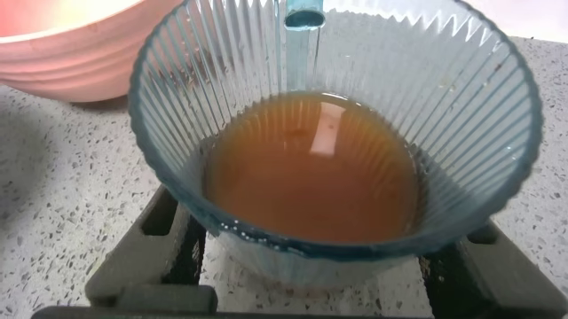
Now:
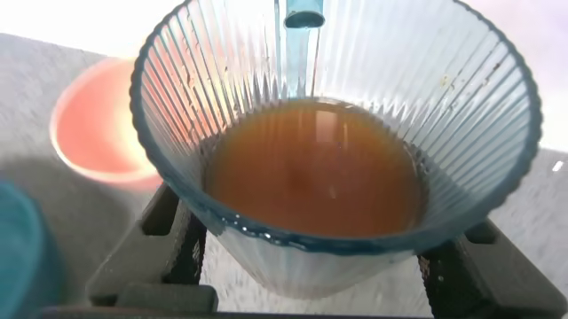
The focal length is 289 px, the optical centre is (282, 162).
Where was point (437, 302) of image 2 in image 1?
on the gripper
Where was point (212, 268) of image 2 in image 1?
hidden
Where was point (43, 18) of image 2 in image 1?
out of view
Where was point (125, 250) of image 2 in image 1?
on the gripper
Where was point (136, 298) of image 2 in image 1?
on the gripper
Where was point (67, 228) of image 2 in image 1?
out of view
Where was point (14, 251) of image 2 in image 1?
out of view
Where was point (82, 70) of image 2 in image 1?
out of view
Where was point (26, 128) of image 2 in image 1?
out of view
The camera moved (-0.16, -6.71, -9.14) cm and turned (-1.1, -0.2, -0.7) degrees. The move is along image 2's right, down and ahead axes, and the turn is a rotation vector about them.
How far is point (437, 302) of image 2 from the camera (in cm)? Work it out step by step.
Match in image 1: it moves with the camera, so can't triangulate
Estimated depth: about 8.6 cm
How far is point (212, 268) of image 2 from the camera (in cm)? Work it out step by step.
Match in image 1: hidden, so can't triangulate
Estimated depth: about 24.9 cm
